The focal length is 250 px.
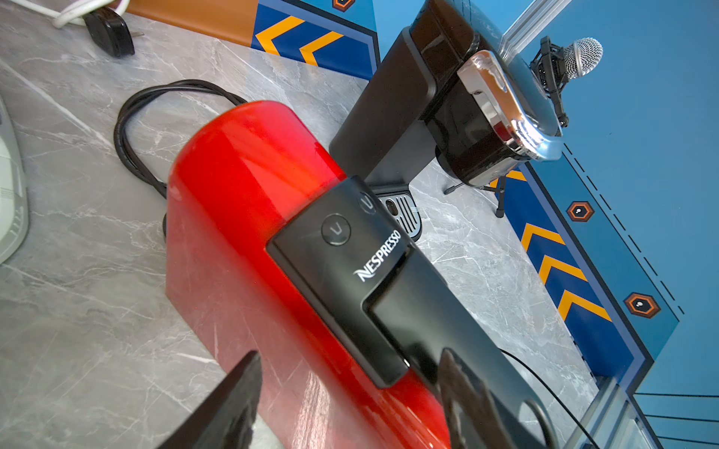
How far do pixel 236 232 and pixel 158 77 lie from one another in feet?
1.11

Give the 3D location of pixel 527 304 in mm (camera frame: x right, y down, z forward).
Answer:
(347, 156, 496)

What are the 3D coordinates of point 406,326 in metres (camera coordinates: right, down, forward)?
(0.022, 0.040, 0.101)

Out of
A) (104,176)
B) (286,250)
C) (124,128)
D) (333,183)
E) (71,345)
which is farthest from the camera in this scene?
(124,128)

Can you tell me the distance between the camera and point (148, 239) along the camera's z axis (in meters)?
0.24

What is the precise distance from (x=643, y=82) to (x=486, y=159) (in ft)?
1.71

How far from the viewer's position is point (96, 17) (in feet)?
0.90

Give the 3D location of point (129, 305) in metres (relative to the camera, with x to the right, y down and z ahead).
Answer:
(-0.190, 0.069, 0.215)

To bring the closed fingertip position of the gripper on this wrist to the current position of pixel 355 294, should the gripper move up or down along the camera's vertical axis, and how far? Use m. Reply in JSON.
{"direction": "up", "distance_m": 0.024}

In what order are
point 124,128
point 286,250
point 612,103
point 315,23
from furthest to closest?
point 612,103, point 315,23, point 124,128, point 286,250

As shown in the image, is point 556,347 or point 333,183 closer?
point 333,183

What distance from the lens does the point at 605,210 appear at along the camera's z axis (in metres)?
0.53

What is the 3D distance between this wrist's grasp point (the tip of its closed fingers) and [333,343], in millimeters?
14

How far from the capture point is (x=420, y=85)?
26.0cm

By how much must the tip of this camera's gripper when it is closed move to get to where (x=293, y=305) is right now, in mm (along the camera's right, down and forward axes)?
(-25, -16, 13)

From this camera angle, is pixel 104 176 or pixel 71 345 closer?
pixel 71 345

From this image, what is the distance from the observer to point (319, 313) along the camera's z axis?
9.9cm

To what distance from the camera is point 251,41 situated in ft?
1.49

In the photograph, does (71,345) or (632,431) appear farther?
(632,431)

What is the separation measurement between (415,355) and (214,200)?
0.11 meters

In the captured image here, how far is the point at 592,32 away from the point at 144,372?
889 millimetres

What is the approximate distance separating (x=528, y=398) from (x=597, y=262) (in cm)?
62.7

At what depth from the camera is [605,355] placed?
0.54 m

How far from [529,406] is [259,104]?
0.18m

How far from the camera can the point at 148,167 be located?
0.27m

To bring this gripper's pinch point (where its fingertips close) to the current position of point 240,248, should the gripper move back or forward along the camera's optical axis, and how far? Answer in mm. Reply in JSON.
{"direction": "forward", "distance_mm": 17}

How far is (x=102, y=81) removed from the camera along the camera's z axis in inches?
11.33
